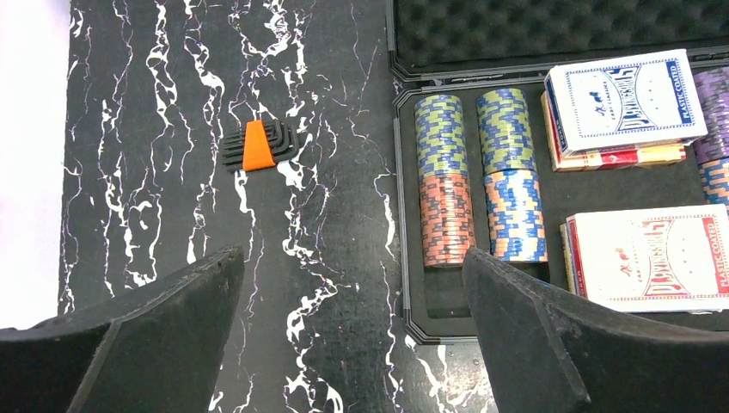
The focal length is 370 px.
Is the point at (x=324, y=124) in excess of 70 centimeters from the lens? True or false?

false

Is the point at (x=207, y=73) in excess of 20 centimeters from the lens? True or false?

true

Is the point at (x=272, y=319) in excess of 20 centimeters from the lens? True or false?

true

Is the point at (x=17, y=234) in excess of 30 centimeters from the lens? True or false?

true

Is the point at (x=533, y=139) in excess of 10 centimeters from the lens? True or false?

true

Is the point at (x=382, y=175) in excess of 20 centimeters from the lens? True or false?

true

